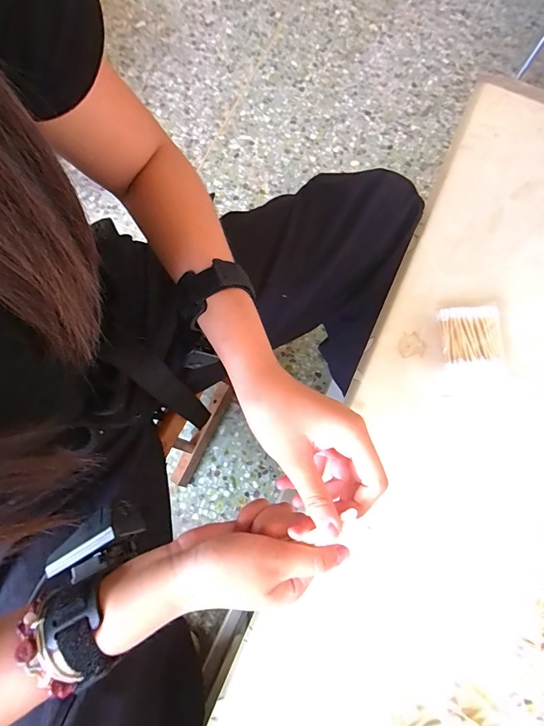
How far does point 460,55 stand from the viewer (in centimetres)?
101.5

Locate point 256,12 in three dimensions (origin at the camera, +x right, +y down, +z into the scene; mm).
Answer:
(-44, -982, 1015)

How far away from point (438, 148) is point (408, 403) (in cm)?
86.1

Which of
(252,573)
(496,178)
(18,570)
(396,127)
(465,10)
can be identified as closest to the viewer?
(252,573)

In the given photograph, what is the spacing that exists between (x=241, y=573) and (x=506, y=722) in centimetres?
32.3

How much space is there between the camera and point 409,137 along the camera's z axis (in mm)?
943

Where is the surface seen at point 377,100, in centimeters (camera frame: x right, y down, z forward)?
(28.0, -69.7, 96.1)

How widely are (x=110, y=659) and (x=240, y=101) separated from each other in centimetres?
112.0

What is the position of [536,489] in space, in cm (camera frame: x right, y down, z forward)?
(27.3, 13.0, 37.3)

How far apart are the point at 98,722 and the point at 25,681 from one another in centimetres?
14.8

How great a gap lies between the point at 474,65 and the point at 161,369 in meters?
1.255

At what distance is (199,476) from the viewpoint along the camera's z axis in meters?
0.754

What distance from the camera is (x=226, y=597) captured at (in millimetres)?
222

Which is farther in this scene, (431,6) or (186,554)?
(431,6)

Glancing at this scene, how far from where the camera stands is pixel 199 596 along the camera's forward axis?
0.221 metres

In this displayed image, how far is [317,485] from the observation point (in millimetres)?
225

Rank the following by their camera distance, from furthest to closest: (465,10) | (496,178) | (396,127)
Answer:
(465,10) > (396,127) > (496,178)

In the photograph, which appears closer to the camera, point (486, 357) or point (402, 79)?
point (486, 357)

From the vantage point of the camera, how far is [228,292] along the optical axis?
259mm

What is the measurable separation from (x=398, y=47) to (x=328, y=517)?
1.288m

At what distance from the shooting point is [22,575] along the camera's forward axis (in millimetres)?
334

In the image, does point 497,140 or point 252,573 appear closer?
point 252,573

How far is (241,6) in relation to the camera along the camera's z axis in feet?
3.304
